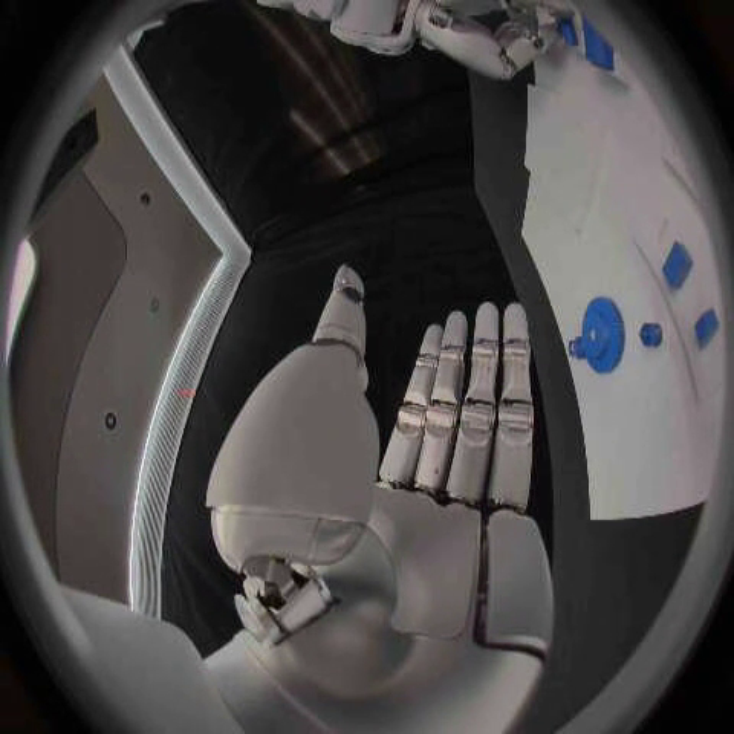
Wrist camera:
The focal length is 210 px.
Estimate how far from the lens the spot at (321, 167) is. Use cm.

106.3

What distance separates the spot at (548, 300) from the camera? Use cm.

27.0

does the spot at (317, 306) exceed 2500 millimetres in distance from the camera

nope

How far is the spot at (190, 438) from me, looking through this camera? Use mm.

1062

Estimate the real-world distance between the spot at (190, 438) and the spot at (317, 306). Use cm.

113.0

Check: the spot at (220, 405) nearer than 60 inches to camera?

yep

